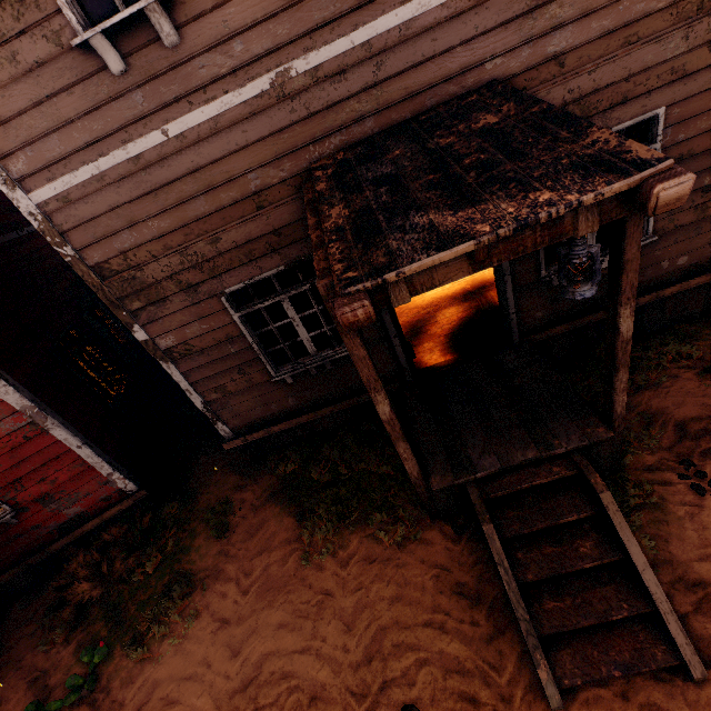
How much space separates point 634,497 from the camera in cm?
406

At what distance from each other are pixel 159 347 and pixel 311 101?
3.58 metres

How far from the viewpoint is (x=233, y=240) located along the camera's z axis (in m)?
4.18

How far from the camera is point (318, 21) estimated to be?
3.18 meters

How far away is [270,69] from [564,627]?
19.1 feet

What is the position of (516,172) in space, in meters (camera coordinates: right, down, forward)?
(1.08, -1.23, 2.40)

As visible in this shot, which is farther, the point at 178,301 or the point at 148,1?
the point at 178,301

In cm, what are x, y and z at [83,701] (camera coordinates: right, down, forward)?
(-332, 422, 434)

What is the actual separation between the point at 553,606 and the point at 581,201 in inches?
141

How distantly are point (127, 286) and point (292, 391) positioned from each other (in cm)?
260

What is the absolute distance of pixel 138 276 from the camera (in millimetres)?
4320

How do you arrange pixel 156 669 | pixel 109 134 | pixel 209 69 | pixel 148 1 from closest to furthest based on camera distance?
pixel 148 1 → pixel 209 69 → pixel 109 134 → pixel 156 669

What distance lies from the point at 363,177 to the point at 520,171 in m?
1.33

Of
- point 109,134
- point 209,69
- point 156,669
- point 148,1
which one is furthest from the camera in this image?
point 156,669

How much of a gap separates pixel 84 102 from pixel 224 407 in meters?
3.94

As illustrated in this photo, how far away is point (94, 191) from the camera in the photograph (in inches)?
149

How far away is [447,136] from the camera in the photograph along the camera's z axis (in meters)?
3.10

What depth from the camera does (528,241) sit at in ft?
7.75

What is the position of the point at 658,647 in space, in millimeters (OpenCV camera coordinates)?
(2593, 2498, 3045)

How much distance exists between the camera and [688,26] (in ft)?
11.2

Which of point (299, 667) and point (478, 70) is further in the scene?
point (299, 667)

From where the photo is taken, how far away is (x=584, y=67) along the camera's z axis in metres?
3.56

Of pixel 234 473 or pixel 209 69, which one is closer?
pixel 209 69
